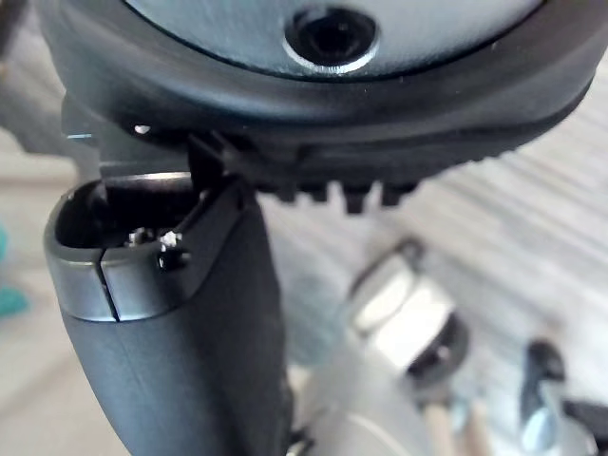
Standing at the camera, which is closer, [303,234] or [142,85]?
[142,85]

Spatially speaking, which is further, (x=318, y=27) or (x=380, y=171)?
(x=380, y=171)

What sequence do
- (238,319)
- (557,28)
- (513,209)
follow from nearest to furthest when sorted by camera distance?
(557,28) < (238,319) < (513,209)

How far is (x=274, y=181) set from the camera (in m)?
0.077

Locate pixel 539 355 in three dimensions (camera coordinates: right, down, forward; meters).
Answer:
(0.443, 0.239, 0.552)

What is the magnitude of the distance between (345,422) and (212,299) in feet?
0.647

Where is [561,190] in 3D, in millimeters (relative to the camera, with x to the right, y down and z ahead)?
(448, -74, 508)

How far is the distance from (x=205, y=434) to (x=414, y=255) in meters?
0.582

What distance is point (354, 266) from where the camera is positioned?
63.1 cm

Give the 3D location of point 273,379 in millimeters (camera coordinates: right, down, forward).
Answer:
(-10, 41, 79)

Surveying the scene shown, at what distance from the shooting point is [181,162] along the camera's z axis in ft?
0.180

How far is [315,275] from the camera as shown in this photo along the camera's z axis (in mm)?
659

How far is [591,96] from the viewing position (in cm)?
47.8

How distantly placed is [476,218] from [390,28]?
0.593 metres

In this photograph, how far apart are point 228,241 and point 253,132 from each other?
0.023 meters

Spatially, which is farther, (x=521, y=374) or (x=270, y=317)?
(x=521, y=374)

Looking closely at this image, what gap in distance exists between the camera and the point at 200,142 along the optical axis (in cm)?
5.8

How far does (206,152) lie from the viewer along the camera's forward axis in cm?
6.0

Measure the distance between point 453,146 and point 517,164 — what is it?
0.586 metres

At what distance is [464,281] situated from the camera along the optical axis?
0.571m

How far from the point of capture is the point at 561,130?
0.498m

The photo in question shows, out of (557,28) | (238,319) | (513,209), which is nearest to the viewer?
(557,28)

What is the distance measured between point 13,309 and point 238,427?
0.314 meters
